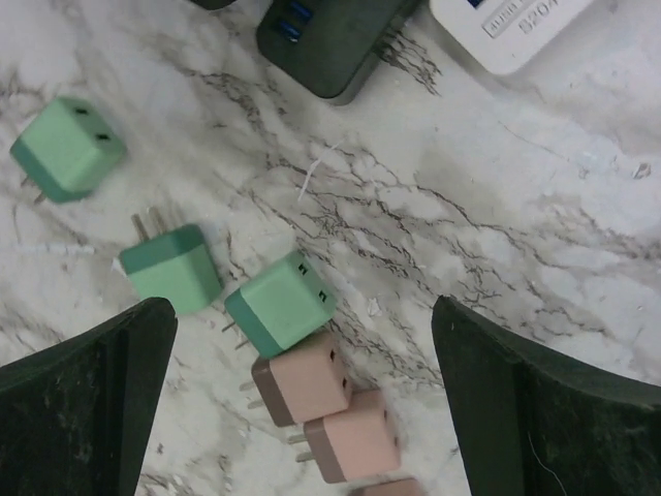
Distance between end-effector fingertips and the green strip @ (60, 195)? (Unit: cm) A rough figure will do.
=> About 17 cm.
aim check on the teal plug @ (282, 304), tolerance 3.6 cm
(yes/no)
=> No.
In the left-right direction, how far is the green plug @ (66, 150) from the fingers? (Unit: cm) A rough figure will do.
=> Left by 13 cm.
